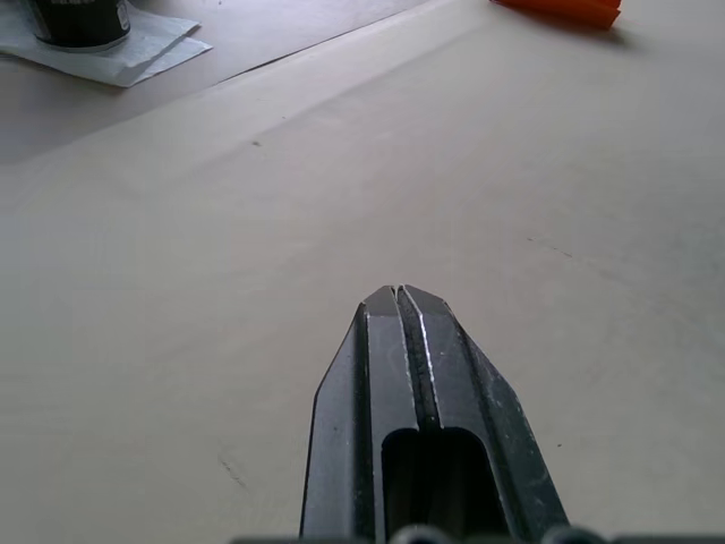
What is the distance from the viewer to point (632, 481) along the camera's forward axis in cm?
12.8

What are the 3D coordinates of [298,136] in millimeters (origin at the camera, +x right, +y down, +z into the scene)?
(-34, -70, 236)

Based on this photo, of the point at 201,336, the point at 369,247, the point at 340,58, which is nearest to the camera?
the point at 201,336

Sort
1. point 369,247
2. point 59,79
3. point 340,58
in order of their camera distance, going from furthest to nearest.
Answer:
point 340,58
point 59,79
point 369,247

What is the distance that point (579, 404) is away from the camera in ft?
0.470

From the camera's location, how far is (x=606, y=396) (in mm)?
146

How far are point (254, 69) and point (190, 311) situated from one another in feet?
0.611

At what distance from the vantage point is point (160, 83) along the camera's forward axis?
258 mm

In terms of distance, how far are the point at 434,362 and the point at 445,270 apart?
115 millimetres

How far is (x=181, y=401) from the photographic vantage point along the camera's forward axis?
5.30 inches

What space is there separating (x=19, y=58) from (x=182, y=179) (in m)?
0.157

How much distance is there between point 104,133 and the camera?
0.223 meters

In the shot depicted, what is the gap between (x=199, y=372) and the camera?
14.2cm

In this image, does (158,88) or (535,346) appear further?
(158,88)

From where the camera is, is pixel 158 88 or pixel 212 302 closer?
pixel 212 302

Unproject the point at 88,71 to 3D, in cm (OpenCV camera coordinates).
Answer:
(-15.9, -11.5, 25.7)

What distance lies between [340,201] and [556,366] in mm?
113

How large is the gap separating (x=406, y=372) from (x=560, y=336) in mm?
116

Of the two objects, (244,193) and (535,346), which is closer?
(535,346)

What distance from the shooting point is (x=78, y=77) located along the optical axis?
0.255 meters

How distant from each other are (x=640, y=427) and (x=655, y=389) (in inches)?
0.71

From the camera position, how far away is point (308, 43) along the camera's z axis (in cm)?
31.1

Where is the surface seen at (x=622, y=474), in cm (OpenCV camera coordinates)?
(7.7, 6.0, 12.9)
